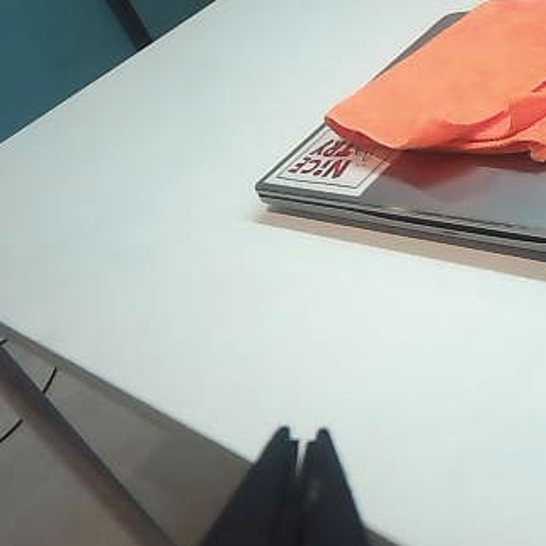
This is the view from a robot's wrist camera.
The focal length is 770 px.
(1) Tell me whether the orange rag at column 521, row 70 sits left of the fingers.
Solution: no
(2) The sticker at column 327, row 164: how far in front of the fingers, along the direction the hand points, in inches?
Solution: 13.4in
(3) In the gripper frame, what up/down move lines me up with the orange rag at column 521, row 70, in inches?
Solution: down 4.1in
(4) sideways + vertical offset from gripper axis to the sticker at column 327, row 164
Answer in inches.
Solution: left 1.1in and down 6.6in
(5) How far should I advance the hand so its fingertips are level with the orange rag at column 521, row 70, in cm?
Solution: 34.0cm
